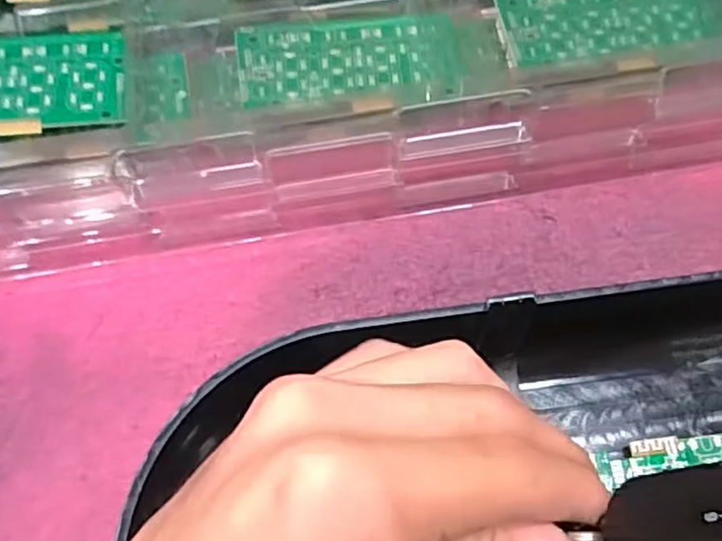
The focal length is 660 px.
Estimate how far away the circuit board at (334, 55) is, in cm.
27.7
